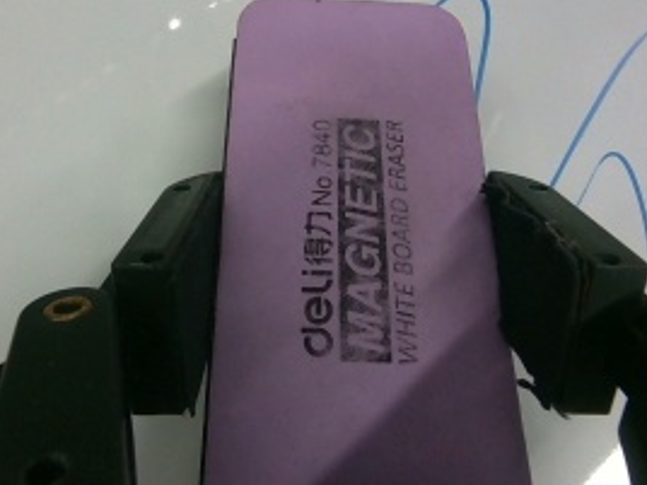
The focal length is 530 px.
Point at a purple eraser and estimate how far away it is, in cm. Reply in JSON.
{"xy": [363, 394], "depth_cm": 7.6}
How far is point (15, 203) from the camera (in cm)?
13.2
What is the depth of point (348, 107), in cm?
9.6
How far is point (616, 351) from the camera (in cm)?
6.8
